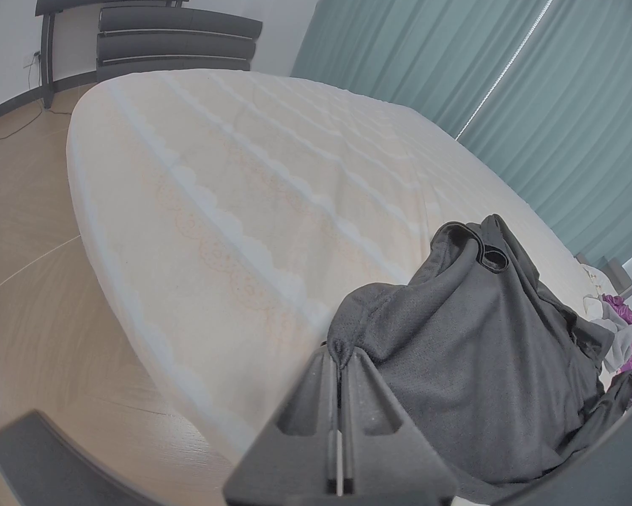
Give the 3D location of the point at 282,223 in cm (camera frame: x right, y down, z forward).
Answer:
(-2.4, -2.1, 15.6)

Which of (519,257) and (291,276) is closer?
(291,276)

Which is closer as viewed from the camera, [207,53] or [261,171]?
[261,171]

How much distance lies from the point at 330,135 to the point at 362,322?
0.264m

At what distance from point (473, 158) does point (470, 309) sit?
3.616ft

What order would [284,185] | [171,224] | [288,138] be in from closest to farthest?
[171,224], [284,185], [288,138]

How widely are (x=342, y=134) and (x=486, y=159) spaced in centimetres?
147.2

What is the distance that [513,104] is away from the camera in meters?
0.855

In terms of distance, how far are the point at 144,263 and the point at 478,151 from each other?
5.693ft

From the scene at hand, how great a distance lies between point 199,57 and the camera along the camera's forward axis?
115.6cm

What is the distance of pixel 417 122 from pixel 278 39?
1679 mm

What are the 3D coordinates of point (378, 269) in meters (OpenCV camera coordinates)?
(0.047, 0.013, 0.162)

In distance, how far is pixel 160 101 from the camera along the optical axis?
0.197 metres

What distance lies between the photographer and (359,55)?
1308 millimetres

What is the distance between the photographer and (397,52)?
3.728ft

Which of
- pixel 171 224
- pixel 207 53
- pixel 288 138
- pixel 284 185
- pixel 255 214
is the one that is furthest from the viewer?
pixel 207 53

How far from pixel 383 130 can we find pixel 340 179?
0.295 metres

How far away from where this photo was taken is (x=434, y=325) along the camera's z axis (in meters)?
0.144

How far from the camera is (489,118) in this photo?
1002 mm

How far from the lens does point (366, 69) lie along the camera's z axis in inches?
52.87

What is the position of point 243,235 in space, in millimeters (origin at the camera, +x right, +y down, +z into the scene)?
(-47, -11, 140)

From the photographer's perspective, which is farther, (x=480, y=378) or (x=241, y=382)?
(x=480, y=378)

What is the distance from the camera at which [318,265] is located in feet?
0.481
